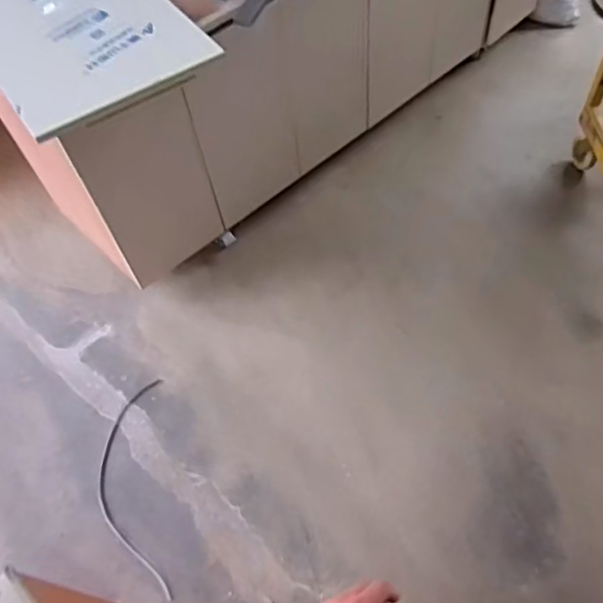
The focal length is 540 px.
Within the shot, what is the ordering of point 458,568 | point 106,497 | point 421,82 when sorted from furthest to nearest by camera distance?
point 421,82, point 106,497, point 458,568

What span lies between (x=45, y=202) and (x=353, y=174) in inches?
48.12

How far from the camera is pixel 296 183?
2.206 meters

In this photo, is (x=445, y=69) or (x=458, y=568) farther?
(x=445, y=69)

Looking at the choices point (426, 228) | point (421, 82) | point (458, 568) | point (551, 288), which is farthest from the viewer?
point (421, 82)

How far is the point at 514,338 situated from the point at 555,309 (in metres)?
0.185

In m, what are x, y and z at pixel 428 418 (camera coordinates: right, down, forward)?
(0.398, 0.369, 1.625)

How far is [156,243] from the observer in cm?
189.7

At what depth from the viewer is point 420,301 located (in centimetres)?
193.7

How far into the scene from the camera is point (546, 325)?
1.790 meters

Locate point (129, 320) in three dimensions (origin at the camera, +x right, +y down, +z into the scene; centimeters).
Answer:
(-59.9, 8.1, 193.7)

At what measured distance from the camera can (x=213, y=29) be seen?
1.538 meters

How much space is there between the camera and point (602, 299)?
1.793 m

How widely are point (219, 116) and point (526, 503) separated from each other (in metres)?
1.460

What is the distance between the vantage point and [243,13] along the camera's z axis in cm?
151.5

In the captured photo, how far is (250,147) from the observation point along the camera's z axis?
1.928 meters

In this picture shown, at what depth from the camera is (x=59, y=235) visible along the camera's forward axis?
2.177 metres

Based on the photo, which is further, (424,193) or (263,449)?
(424,193)

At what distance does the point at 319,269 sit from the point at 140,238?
62.3 cm

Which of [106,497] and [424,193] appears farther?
[424,193]

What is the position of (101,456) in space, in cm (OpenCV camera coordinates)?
(-63.0, 49.6, 167.6)

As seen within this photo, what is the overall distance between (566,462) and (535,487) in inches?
4.72

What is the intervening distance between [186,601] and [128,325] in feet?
3.136
